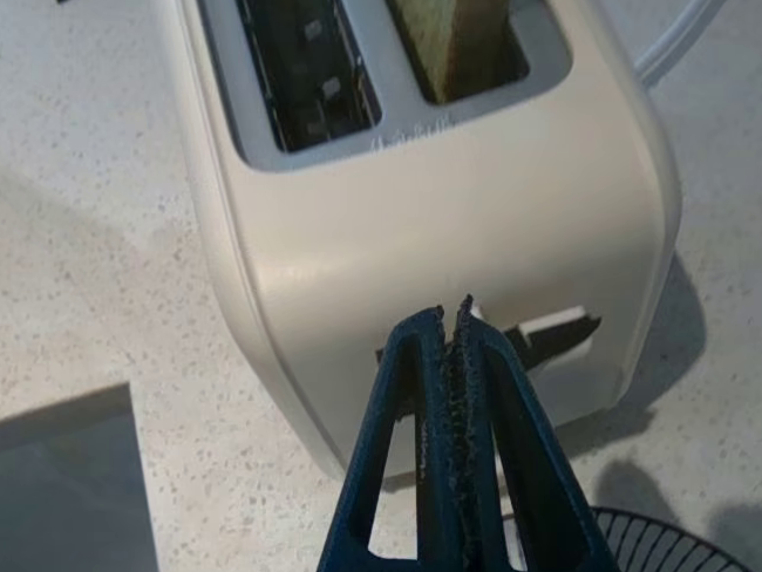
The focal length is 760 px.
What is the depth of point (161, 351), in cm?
37.2
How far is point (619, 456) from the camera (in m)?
0.33
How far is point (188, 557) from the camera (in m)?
0.34
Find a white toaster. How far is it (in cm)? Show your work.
Pixel: (393, 204)
Endpoints: (198, 221), (659, 126)
Size in pixels = sqrt((659 - 198)^2 + (221 - 126)^2) = 471 px
Actual size: about 12.1 cm
Depth = focal length * actual size / size in pixels = 760 * 12.1 / 471 = 19.5 cm
